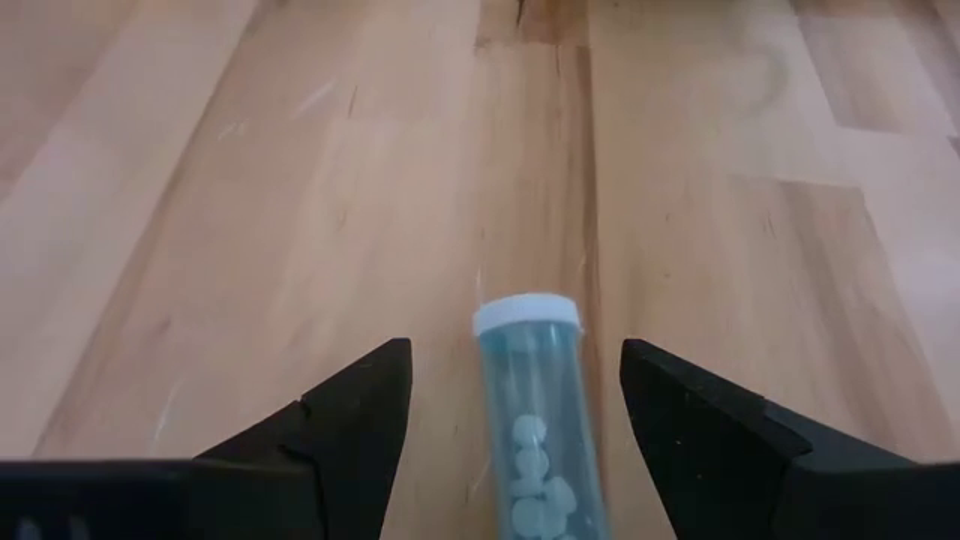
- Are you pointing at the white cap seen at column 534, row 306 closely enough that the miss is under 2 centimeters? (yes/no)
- yes
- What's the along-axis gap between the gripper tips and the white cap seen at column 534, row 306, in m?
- 0.007 meters
